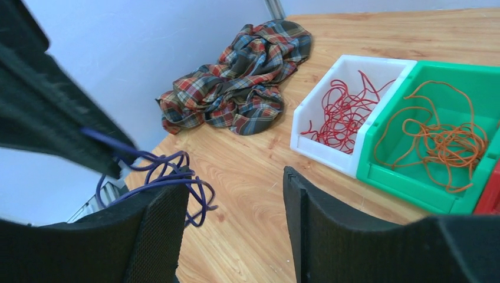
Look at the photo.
gripper tip distance to the white bin at 382,69:
34.1 centimeters.
the plaid cloth at 226,95 sideways correction:
4.1 centimeters to the left.
